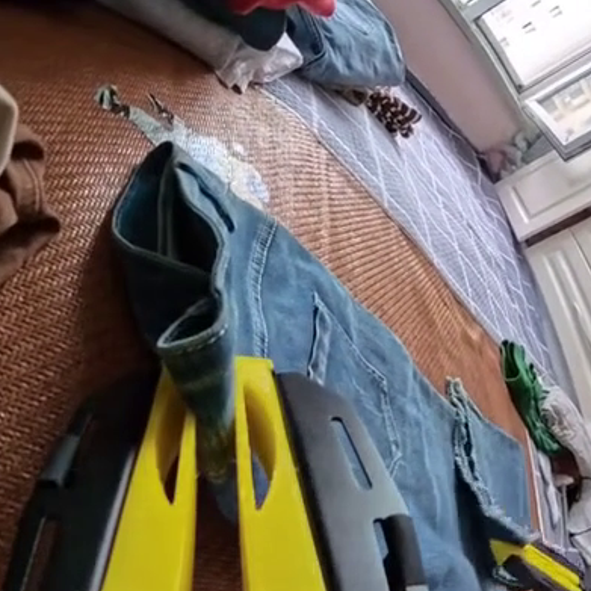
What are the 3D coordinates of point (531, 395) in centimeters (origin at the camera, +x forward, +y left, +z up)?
(120.3, -73.8, -27.9)

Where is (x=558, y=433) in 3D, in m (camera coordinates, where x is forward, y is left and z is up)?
(1.365, -0.980, -0.456)

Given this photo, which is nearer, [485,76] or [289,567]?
[289,567]

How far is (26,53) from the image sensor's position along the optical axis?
1.014 feet

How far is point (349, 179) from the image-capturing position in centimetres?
79.5

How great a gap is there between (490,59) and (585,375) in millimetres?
1966

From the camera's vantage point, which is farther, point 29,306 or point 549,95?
point 549,95

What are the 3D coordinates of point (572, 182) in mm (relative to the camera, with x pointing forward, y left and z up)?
(2377, -1736, 743)

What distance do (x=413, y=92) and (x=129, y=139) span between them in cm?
251.6

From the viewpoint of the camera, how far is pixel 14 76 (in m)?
0.29

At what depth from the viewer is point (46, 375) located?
20.7 cm

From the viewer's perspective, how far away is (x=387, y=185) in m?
1.01

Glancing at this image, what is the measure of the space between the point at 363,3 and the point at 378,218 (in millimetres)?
672

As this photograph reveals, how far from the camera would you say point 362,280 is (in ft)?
2.08

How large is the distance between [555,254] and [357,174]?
2.09 m

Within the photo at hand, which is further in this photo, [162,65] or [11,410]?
[162,65]

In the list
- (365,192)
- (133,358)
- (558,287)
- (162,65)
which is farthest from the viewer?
(558,287)

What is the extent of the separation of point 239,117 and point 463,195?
1.67 m

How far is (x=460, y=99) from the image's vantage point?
268.4 centimetres

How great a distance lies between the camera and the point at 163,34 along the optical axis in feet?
1.64

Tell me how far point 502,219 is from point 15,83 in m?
2.79

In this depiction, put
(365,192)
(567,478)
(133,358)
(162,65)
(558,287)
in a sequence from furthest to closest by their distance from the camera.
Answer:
1. (558,287)
2. (567,478)
3. (365,192)
4. (162,65)
5. (133,358)

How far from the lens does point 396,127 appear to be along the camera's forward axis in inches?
53.24
